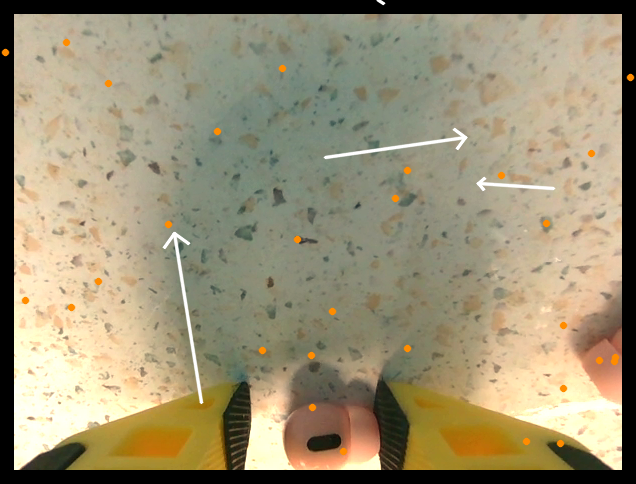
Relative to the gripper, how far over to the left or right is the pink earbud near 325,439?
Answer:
right 0.3 cm
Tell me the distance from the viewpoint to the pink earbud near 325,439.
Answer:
roughly 8.2 cm
